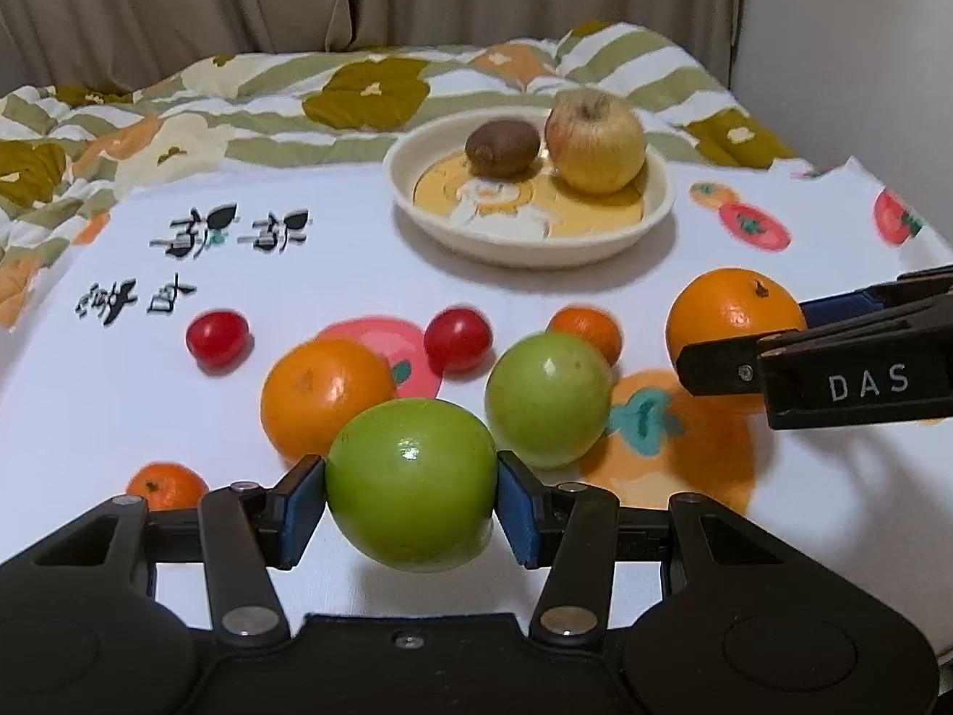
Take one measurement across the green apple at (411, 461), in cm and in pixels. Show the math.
Actual size ≈ 4.7 cm
Edges: (411, 397), (411, 570)
Size in the image = 570 − 397 = 173 px
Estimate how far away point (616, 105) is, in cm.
32.5
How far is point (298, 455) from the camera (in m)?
0.209
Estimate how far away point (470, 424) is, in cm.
14.3
